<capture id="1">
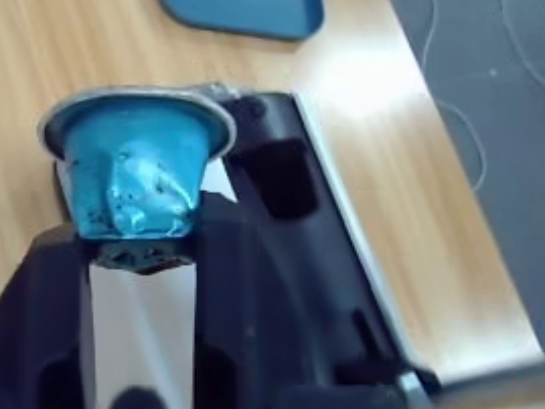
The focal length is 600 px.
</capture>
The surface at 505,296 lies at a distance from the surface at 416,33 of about one hundred forty-two centimetres.
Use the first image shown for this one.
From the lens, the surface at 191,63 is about fifty-three centimetres away.
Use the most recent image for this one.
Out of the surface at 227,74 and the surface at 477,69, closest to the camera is the surface at 227,74.
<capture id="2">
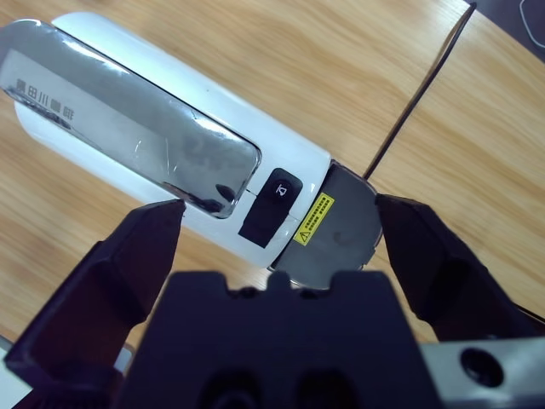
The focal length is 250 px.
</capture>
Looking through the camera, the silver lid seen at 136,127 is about fourteen centimetres away.
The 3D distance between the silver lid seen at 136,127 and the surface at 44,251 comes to thirty-seven centimetres.
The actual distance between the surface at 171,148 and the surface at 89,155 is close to five centimetres.
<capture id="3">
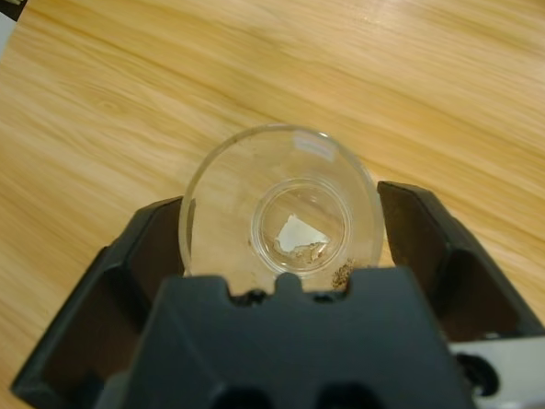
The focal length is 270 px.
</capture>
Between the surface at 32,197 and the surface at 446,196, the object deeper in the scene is the surface at 32,197.
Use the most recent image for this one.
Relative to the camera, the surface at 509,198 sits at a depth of fifteen centimetres.
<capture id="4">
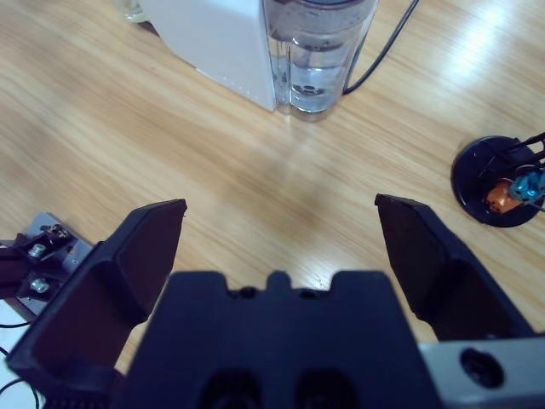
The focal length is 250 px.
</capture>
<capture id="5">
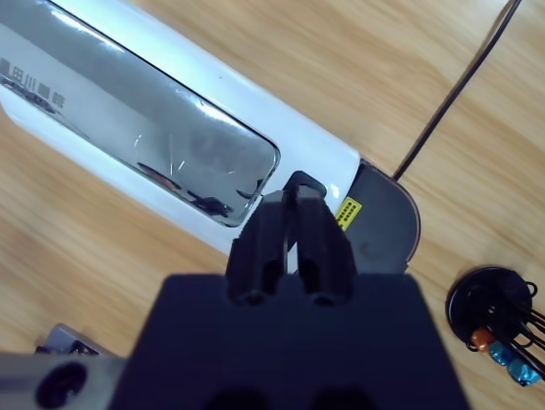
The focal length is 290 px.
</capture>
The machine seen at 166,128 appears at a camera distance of fifteen centimetres.
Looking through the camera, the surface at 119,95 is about fifteen centimetres away.
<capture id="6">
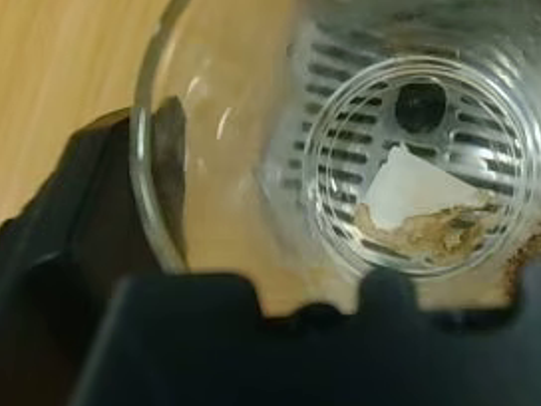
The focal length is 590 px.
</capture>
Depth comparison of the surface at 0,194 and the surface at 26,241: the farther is the surface at 0,194.
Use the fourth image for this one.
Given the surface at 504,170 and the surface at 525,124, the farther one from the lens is the surface at 525,124.
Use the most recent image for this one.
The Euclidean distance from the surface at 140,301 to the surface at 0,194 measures nineteen centimetres.
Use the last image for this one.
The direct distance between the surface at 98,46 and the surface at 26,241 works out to fifteen centimetres.
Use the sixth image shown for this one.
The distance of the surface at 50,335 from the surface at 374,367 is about six centimetres.
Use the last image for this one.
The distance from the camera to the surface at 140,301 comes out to six centimetres.
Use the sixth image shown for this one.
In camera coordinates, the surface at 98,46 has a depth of twenty-three centimetres.
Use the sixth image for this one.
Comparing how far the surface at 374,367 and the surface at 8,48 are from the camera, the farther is the surface at 8,48.
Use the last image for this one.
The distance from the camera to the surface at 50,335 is nine centimetres.
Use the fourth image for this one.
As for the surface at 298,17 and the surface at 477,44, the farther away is the surface at 477,44.
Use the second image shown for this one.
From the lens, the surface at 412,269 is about nine centimetres away.
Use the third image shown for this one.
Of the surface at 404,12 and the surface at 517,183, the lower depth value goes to the surface at 517,183.
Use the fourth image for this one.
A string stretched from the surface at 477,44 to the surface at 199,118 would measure thirty-eight centimetres.
